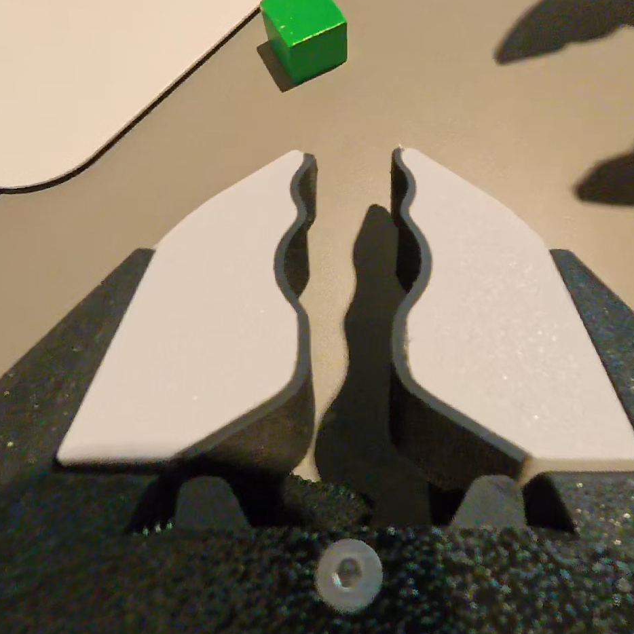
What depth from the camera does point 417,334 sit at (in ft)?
0.27

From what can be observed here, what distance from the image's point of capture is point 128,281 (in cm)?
9.1

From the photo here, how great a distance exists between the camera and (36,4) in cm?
17.3

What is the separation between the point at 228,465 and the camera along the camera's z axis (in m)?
0.07

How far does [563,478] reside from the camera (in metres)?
0.07

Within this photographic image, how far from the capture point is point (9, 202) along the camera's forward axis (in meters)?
0.17

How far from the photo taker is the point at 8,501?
6.7 cm
